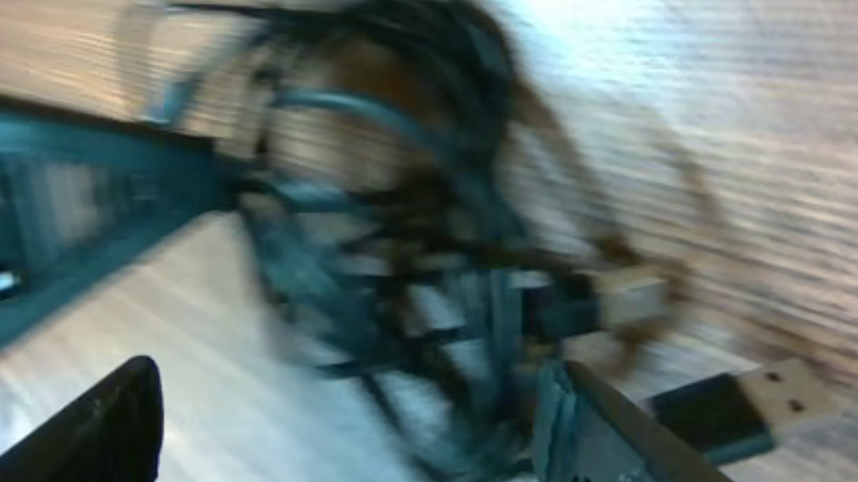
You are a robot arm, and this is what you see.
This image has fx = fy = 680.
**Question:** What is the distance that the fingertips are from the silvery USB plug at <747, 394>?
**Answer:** About 0.075 m

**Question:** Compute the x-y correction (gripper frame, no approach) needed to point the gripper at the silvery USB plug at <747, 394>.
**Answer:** Right by 0.070 m, then down by 0.020 m

